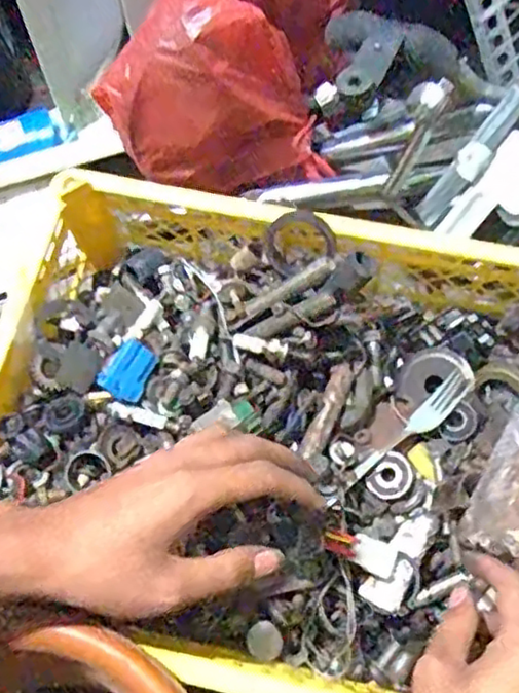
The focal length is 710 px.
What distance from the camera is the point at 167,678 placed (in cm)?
38.1

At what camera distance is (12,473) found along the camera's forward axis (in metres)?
0.47

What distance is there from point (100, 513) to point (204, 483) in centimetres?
5.5

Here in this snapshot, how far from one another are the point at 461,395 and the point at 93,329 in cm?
27.6

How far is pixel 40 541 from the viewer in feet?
1.17

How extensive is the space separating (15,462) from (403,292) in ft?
1.01

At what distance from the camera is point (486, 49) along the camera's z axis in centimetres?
53.7

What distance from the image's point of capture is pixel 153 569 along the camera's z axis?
1.171ft

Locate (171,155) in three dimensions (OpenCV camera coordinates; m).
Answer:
(-0.072, -0.156, 0.581)

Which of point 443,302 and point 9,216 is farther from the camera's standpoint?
point 9,216

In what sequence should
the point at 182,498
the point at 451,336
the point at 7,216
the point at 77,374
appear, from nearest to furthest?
the point at 182,498 < the point at 77,374 < the point at 451,336 < the point at 7,216

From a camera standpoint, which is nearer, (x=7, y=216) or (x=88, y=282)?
(x=88, y=282)

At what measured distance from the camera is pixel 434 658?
37.4cm

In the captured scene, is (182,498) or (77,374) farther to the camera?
(77,374)

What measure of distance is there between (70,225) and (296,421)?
224 millimetres

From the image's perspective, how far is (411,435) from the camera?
52.7 centimetres

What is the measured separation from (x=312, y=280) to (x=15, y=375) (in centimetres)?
21.6

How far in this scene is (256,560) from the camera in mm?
376

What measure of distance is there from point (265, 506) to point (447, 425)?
0.20 metres

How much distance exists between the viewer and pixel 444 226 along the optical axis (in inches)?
20.12

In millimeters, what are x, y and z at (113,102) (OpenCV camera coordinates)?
(-112, -187, 547)

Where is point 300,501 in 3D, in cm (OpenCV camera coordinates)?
(2.3, 8.8, 40.0)

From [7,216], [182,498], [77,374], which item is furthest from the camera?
[7,216]
